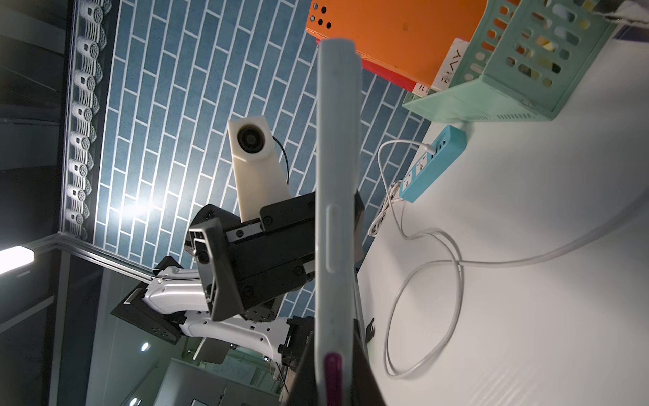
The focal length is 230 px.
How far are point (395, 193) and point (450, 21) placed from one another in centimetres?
35.6

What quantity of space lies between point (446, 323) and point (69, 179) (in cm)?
102.6

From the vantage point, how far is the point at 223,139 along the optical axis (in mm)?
645

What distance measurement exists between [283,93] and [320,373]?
653 millimetres

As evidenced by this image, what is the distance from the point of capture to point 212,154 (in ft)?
2.152

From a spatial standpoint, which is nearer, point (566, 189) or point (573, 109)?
point (566, 189)

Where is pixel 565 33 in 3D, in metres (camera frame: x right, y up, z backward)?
(0.223, 0.155, -0.214)

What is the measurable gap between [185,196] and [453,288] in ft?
2.386

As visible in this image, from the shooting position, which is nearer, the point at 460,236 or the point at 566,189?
the point at 566,189

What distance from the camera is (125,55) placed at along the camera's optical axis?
1.934 feet

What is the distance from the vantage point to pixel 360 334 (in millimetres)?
475

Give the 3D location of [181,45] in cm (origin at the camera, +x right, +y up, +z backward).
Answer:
(-37.5, 39.2, -58.4)

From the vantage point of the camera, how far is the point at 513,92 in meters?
0.229

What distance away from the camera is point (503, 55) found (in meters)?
0.220

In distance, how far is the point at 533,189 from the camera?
22.4cm

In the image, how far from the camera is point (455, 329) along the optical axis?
0.818ft

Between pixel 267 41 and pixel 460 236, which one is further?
pixel 267 41

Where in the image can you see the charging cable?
[520,261]
